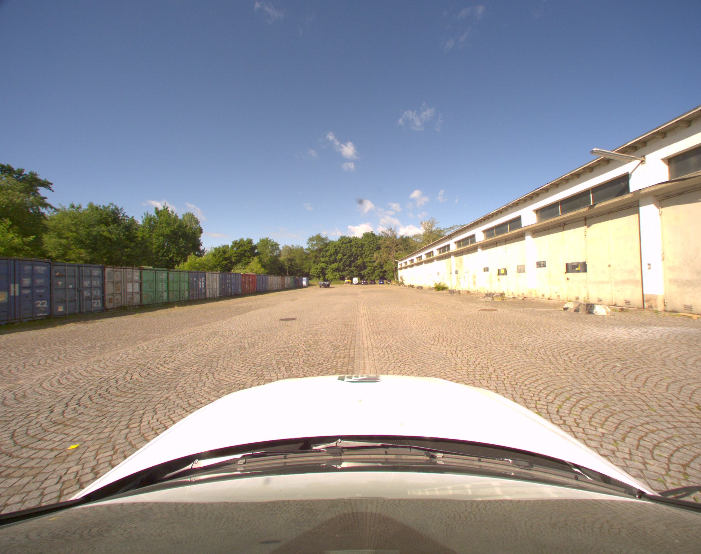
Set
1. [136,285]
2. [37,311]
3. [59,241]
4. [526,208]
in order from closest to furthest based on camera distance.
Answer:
[37,311] < [526,208] < [136,285] < [59,241]

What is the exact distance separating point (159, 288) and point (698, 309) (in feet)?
85.3

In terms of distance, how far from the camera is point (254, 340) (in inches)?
282

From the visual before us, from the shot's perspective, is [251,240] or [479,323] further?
[251,240]

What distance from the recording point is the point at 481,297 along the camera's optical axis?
17.0 m

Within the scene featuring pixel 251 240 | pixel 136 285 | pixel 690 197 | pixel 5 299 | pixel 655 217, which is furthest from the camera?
pixel 251 240

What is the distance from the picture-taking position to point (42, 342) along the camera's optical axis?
7726 mm

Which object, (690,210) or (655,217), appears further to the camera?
(655,217)

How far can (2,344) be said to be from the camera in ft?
24.7

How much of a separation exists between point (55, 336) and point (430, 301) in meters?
16.3

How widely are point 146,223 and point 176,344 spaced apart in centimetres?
4939

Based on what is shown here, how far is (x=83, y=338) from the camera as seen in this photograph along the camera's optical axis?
822cm

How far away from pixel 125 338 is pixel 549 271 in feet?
58.8

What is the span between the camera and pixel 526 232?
48.7ft

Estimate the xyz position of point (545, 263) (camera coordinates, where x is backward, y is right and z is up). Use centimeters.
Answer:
(-1364, 991, 63)

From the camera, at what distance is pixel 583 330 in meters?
6.23

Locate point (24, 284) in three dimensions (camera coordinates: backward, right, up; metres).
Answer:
(-10.84, -13.69, -0.36)

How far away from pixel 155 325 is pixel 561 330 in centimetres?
1375

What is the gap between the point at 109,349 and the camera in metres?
6.82

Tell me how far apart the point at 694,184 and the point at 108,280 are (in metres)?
24.6

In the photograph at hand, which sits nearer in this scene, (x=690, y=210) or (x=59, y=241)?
(x=690, y=210)

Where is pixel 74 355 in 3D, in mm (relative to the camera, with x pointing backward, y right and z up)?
(-6370, -6818, -1914)

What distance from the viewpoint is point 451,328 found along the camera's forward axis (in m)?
7.47
